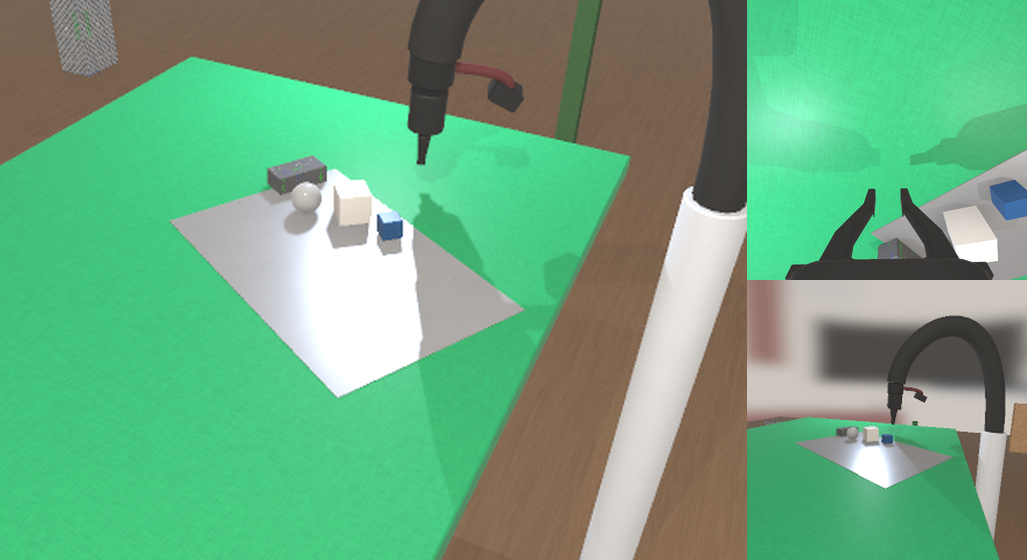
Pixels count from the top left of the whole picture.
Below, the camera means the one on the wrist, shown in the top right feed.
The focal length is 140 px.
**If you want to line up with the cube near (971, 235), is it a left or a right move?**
Right.

